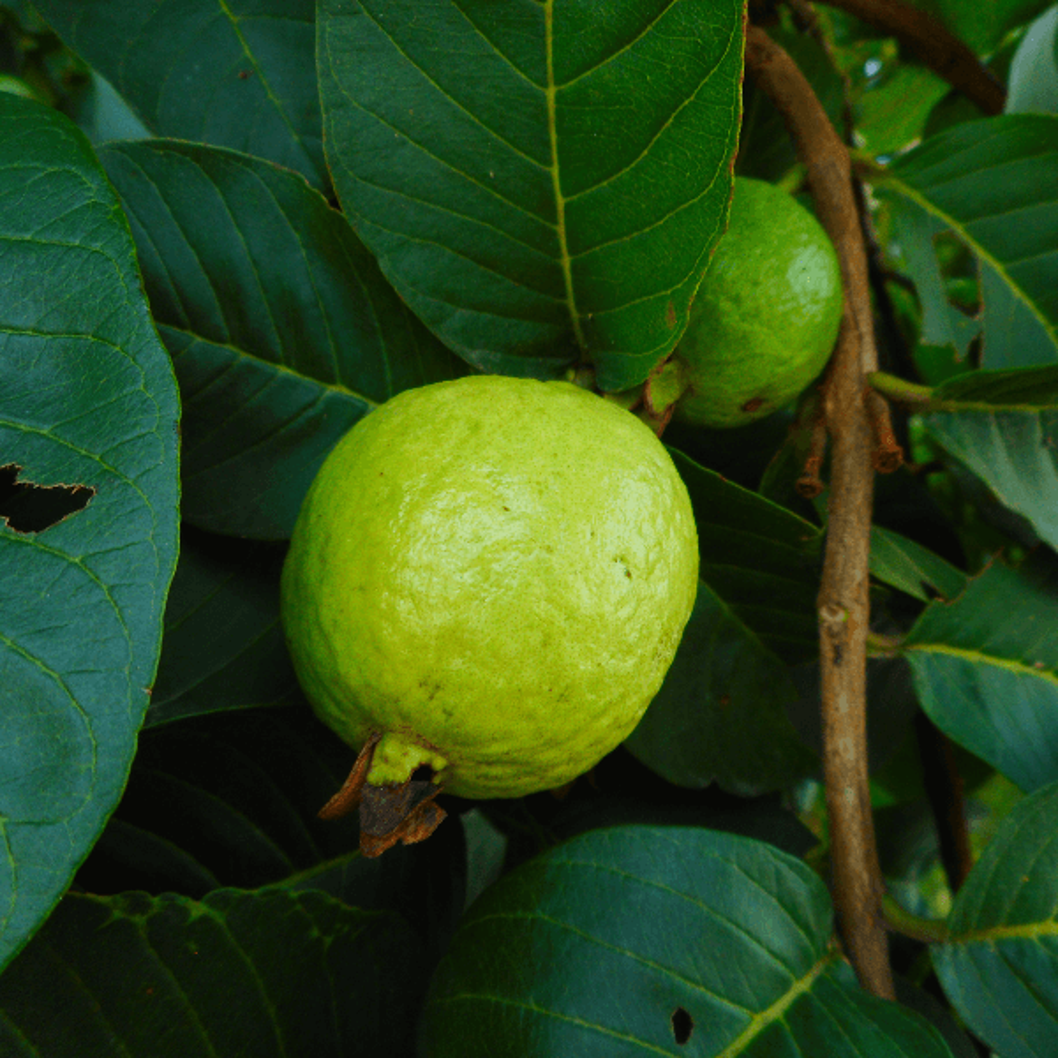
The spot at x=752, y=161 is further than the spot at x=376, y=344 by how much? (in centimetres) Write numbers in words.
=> seven centimetres
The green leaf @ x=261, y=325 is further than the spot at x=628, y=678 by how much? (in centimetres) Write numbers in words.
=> three centimetres
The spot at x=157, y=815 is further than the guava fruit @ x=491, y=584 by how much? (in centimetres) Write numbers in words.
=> five centimetres
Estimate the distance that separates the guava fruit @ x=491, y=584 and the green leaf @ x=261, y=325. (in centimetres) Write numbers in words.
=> eight centimetres
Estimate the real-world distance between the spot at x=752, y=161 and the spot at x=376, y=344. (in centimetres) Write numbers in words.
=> eleven centimetres
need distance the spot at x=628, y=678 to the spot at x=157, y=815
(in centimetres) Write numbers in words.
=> nine centimetres
